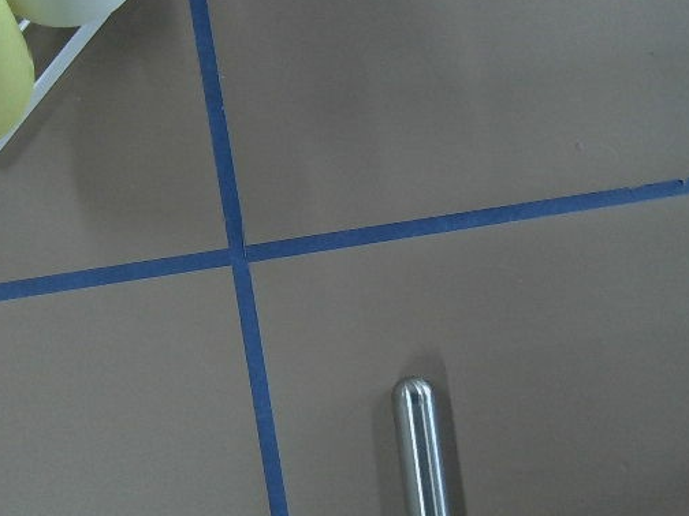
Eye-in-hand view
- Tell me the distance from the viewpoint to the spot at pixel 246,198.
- 36.0 cm
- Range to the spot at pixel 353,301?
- 36.5 cm
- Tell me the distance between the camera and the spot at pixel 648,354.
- 37.9 cm
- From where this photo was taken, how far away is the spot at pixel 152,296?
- 35.6 cm
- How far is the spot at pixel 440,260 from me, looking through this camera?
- 36.9 cm
